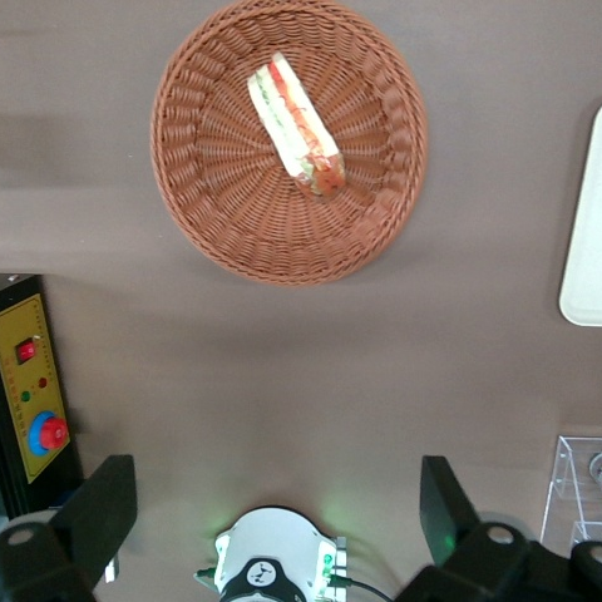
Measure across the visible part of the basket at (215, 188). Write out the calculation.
True span ≈ 29.2 cm
Opposite edges: (151, 142), (427, 142)
Apparent span = 427 − 151 = 276 px
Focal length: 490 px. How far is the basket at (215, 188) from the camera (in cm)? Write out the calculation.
Distance = focal length × true span ÷ apparent span = 490 × 29.2 ÷ 276 = 51.8 cm
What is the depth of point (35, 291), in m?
0.630
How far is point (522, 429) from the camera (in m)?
0.660
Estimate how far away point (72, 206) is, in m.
0.605
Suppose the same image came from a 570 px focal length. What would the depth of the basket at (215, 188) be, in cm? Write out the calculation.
Distance = focal length × true span ÷ apparent span = 570 × 29.2 ÷ 276 = 60.3 cm
